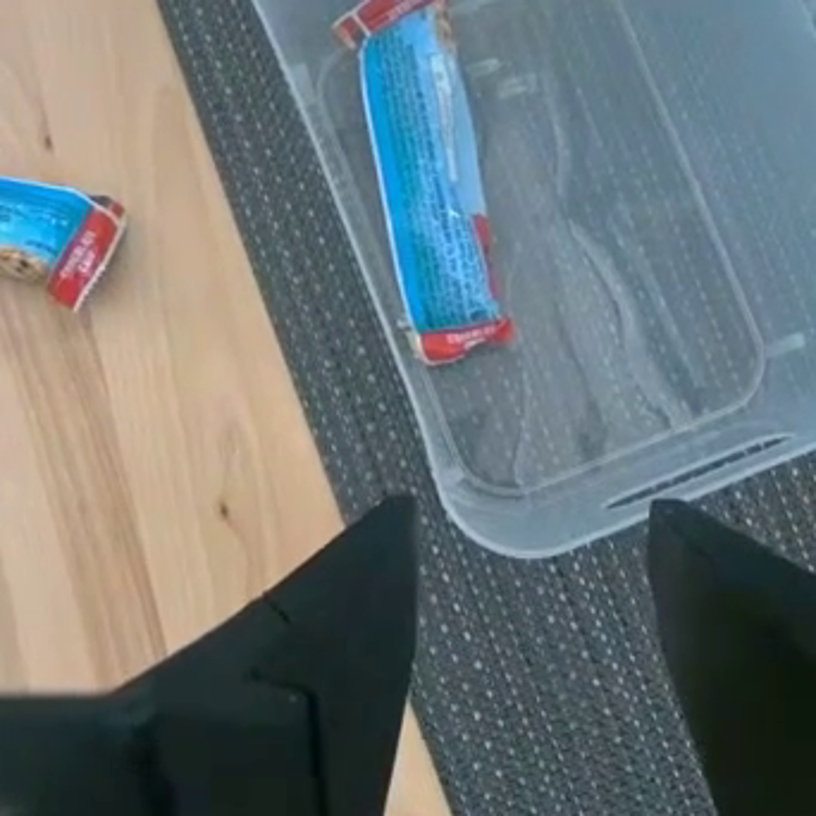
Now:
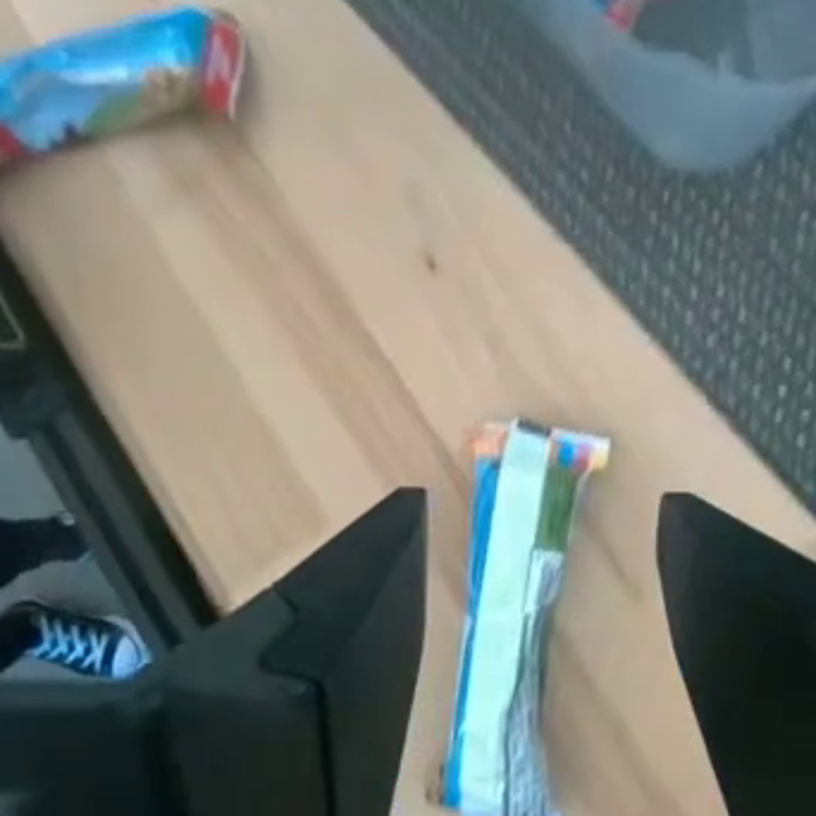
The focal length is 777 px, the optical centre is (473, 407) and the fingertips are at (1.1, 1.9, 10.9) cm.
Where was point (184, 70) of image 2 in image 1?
[42, 259]
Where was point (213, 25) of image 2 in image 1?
[92, 213]
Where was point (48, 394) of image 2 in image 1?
out of view
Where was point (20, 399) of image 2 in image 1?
out of view
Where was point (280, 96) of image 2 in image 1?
[138, 286]
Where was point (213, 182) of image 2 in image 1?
[41, 345]
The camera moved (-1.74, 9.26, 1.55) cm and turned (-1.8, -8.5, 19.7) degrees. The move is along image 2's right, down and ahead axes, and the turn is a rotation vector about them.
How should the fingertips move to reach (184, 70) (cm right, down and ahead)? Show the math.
In image 1: (42, 259)
Lens distortion: small
Corrected for the turn = (42, 259) rotated by (1.8, 8.5, -19.7) degrees = (153, 371)
Disparity in y = 371 - 70 = 301 px
Pixels from centre = 371 - 407 = -36 px
Depth = (focal length × move down - pixels from centre × move ahead) / disparity = (777 × 9.26 - (-36) × 1.55) / 301 = (7195.02 - (-55.8)) / 301 = 7250.82 / 301 = 24.1 cm
Right of the camera ≈ -9.1 cm
Down from the camera ≈ -10.6 cm
Offset = (right, down, depth) - fingertips = (-9.1, -10.6, 24.1) - (1.1, 1.9, 10.9) = (-10.2, -12.5, 13.2) cm
Between the fingers? no
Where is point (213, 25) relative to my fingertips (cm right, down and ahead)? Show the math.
In image 1: (92, 213)
Lens distortion: small
Corrected for the turn = (92, 213) rotated by (1.8, 8.5, -19.7) degrees = (179, 314)
Disparity in y = 314 - 25 = 289 px
Pixels from centre = 314 - 407 = -93 px
Depth = (focal length × move down - pixels from centre × move ahead) / disparity = (777 × 9.26 - (-93) × 1.55) / 289 = (7195.02 - (-144.15)) / 289 = 7339.17 / 289 = 25.4 cm
Right of the camera ≈ -8.6 cm
Down from the camera ≈ -12.7 cm
Offset = (right, down, depth) - fingertips = (-8.6, -12.7, 25.4) - (1.1, 1.9, 10.9) = (-9.7, -14.6, 14.5) cm
Between the fingers? no
